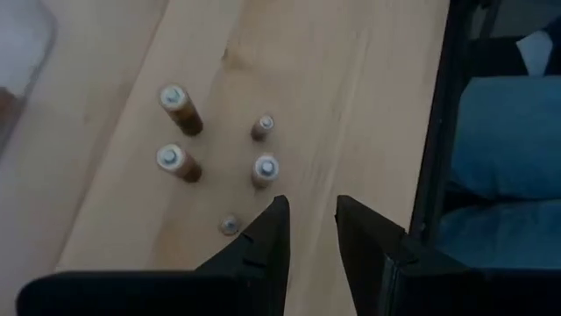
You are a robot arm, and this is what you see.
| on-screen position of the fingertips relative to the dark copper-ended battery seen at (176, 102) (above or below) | Below. |
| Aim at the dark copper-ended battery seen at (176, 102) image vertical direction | Up. |
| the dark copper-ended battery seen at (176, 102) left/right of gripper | Left. |
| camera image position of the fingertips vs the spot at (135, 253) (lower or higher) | Higher. |
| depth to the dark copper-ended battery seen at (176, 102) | 0.130 meters. |
